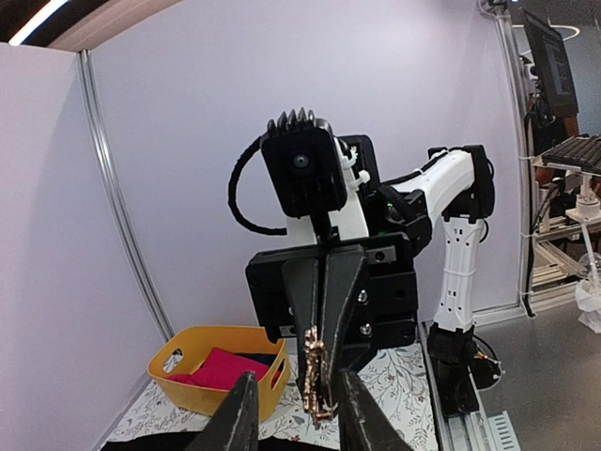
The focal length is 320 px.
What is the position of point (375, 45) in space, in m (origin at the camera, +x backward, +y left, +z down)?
(-0.589, -0.162, -0.368)

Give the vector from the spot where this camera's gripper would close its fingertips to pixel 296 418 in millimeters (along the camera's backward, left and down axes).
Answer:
(-463, 3, 341)

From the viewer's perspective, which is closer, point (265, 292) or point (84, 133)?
point (265, 292)

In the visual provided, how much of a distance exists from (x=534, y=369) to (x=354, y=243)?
599 mm

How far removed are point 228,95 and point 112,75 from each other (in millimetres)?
368

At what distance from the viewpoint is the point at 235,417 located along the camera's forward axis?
6.8cm

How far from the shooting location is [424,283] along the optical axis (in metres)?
0.722

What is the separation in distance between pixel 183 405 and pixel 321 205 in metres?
0.671

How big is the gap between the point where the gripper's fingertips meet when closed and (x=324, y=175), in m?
0.097

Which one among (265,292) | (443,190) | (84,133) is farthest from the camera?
(84,133)

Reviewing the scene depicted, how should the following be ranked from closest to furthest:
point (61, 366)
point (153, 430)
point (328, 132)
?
point (328, 132), point (61, 366), point (153, 430)

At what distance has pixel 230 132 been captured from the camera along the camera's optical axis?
0.703 metres

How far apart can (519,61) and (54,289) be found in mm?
1123

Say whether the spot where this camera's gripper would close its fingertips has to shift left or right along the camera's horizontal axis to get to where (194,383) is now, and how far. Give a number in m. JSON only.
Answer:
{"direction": "left", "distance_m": 0.224}

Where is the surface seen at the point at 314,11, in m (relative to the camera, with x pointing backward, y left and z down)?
(-0.589, -0.035, -0.451)

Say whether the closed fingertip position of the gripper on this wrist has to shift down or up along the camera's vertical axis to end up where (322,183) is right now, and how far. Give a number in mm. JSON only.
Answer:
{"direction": "up", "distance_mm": 71}

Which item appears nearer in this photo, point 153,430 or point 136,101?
point 153,430

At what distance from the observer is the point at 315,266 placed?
0.168 meters

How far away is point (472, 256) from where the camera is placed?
0.466 meters

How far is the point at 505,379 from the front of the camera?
489 millimetres

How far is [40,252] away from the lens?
54.1 cm

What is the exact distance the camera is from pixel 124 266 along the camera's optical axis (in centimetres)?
80.0

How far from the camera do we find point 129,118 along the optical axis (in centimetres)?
74.0

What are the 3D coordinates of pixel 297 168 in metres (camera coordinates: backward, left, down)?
(-0.154, 0.000, -0.025)

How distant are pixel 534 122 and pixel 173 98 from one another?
2.732 ft

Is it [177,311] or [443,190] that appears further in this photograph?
[177,311]

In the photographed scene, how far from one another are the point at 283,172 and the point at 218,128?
0.610 metres
